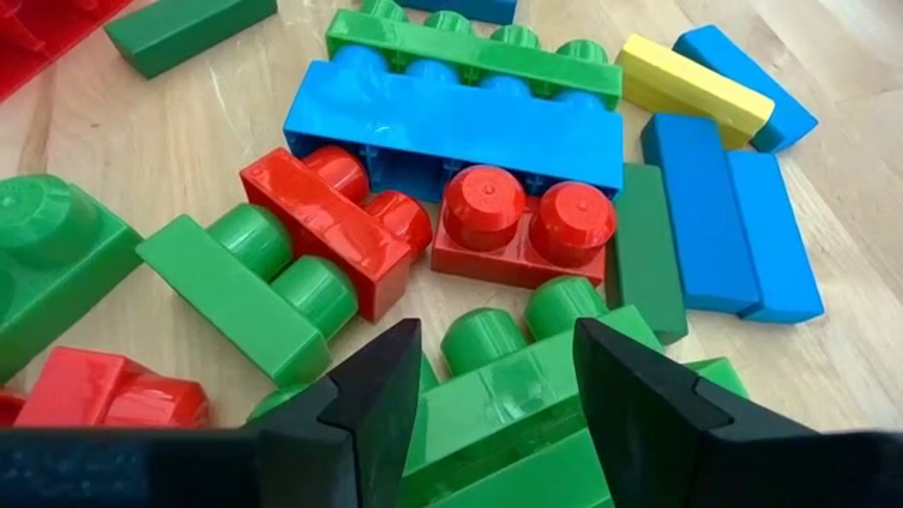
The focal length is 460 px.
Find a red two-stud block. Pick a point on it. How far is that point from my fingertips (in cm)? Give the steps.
Where the fingertips would meet: at (500, 336), depth ≈ 10.9 cm
Red two-stud block: at (515, 240), depth ≈ 16.6 cm
Forward = object depth - fingertip depth = 16.6 - 10.9 = 5.7 cm
Right of the fingertips ≈ 1.1 cm
Down from the fingertips ≈ -2.5 cm
Total distance = √(forward² + right² + down²) = √(5.7² + 1.1² + (-2.5)²) = 6.3 cm
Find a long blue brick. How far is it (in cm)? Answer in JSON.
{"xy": [682, 140], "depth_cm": 20.1}
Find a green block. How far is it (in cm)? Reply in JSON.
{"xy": [67, 242], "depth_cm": 14.5}
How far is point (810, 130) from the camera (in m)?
0.21
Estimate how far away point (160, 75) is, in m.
0.21
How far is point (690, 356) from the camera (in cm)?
17.2
